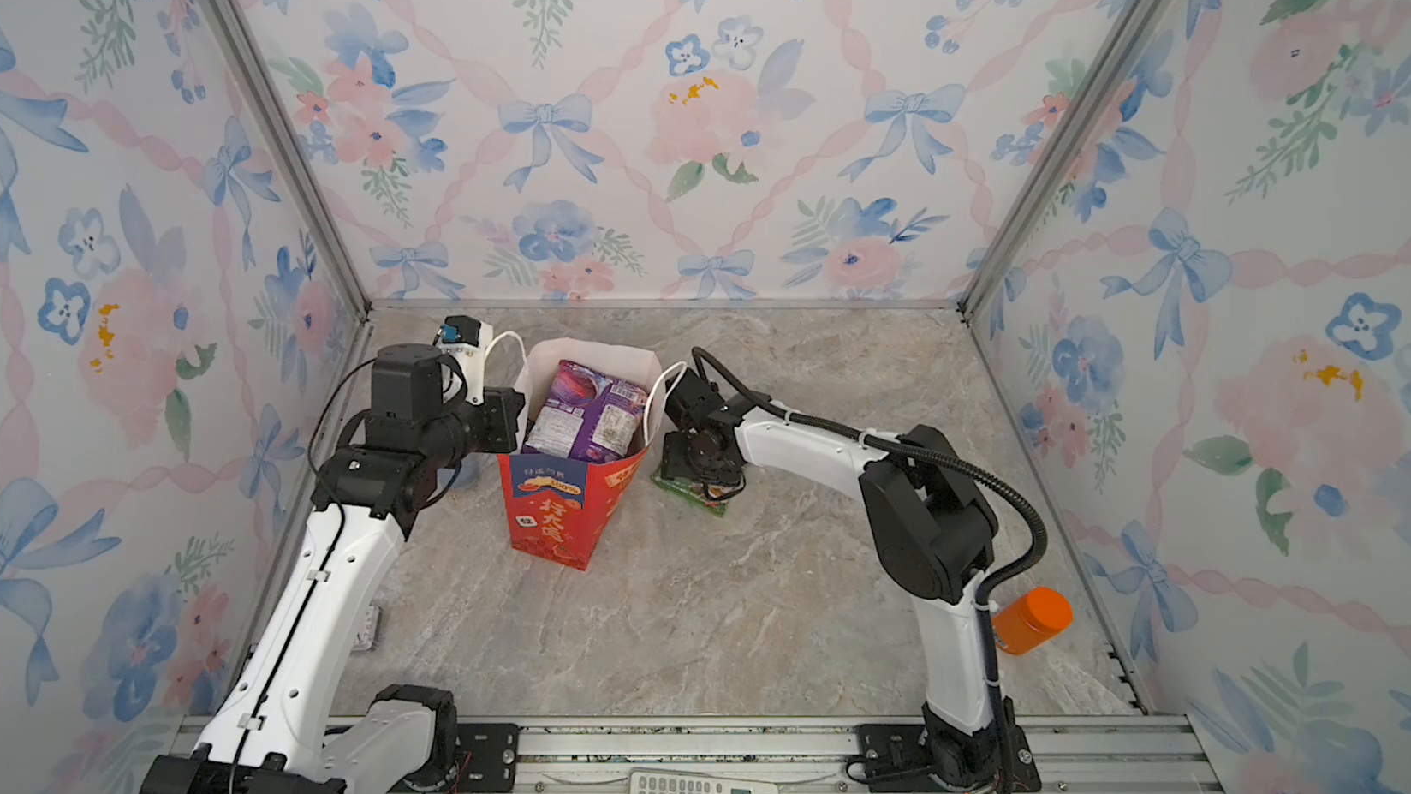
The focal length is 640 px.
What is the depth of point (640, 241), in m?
1.156
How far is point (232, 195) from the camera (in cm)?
88.4
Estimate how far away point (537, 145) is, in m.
1.022
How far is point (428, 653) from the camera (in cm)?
83.3
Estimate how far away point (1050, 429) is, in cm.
104.9
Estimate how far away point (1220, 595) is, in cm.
73.0
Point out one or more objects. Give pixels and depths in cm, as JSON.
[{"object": "small square clock", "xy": [366, 635], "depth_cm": 82.0}, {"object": "aluminium base rail", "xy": [550, 786], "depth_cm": 74.1}]
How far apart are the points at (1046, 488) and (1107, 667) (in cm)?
29.4
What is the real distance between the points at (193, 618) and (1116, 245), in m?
1.337
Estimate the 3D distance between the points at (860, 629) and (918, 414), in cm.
39.6
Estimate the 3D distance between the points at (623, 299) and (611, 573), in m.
0.553
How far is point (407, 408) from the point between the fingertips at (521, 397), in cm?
22.5
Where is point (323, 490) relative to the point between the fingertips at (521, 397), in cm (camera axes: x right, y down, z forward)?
-11.5, 6.4, -26.2
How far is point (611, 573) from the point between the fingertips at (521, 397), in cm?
30.4
